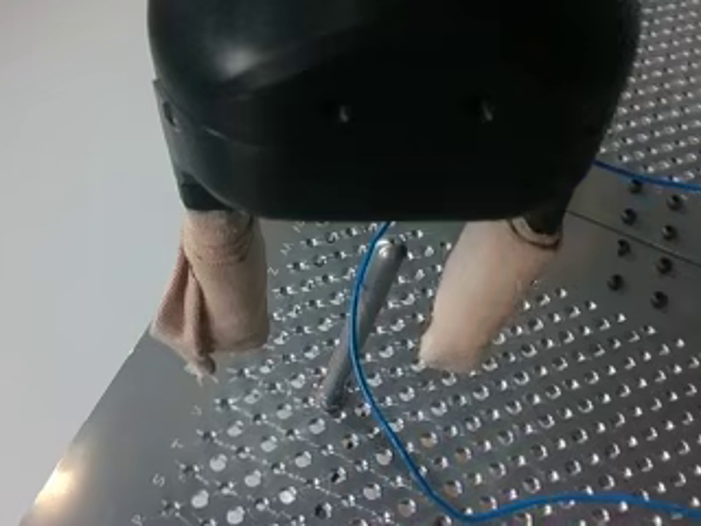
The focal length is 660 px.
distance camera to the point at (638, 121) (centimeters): 54
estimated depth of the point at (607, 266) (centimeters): 46
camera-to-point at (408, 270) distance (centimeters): 43
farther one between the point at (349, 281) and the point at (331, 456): point at (349, 281)
